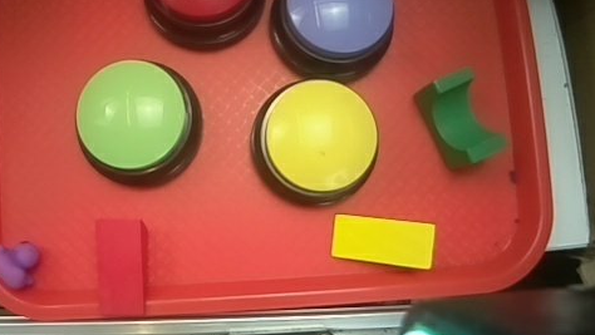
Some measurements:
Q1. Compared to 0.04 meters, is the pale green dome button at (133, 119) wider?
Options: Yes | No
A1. Yes

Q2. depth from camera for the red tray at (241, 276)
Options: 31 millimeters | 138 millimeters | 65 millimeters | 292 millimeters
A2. 292 millimeters

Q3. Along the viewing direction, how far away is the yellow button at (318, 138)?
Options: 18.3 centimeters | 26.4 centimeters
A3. 26.4 centimeters

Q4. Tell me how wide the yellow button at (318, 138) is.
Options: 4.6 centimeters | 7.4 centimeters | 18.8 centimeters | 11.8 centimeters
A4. 7.4 centimeters

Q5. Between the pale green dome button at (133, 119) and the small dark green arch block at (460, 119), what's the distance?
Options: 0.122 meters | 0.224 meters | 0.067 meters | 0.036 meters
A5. 0.224 meters

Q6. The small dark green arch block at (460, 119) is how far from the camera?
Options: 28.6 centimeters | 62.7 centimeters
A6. 28.6 centimeters

